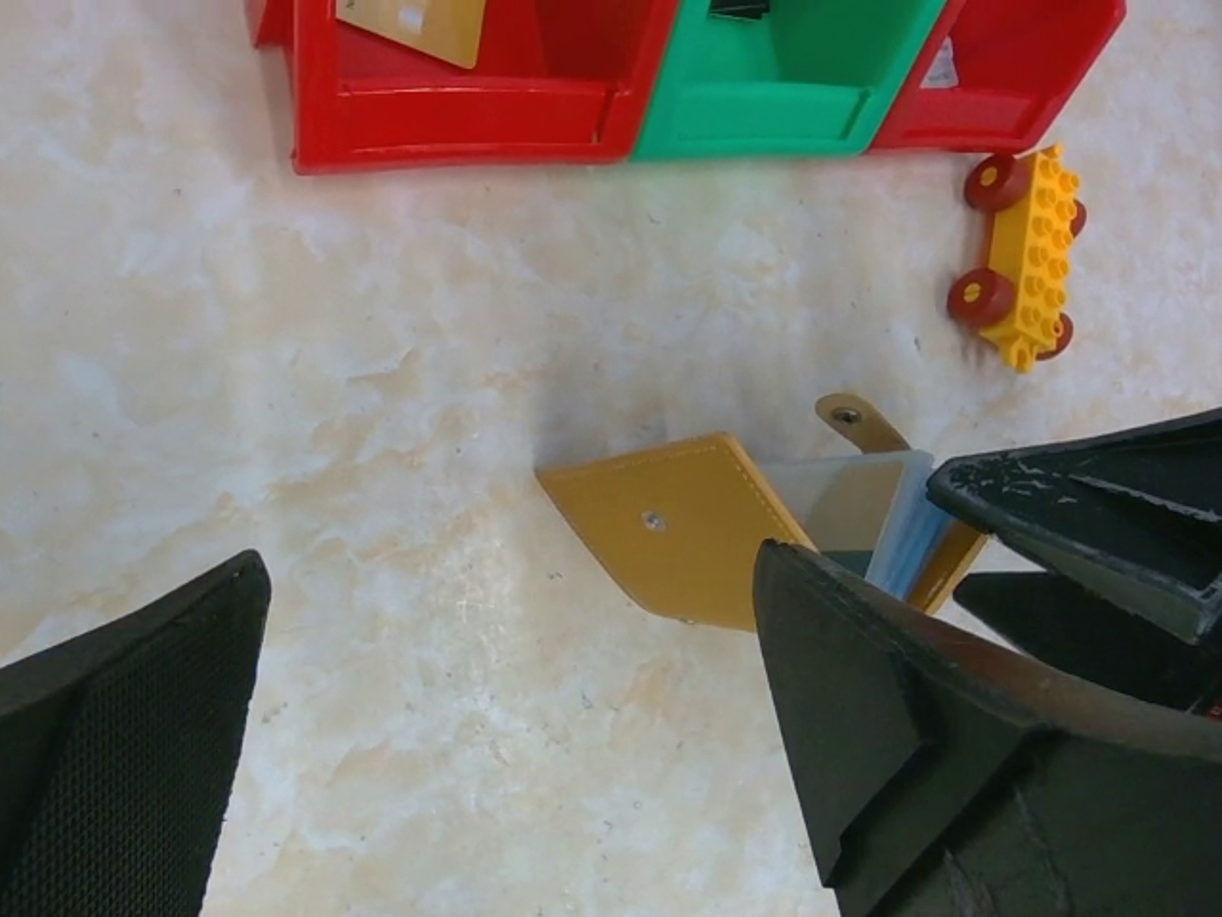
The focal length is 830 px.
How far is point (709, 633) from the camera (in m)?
0.335
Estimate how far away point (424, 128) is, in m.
0.257
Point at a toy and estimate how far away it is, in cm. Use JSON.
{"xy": [1007, 297], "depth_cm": 39.2}
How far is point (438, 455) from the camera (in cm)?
29.1
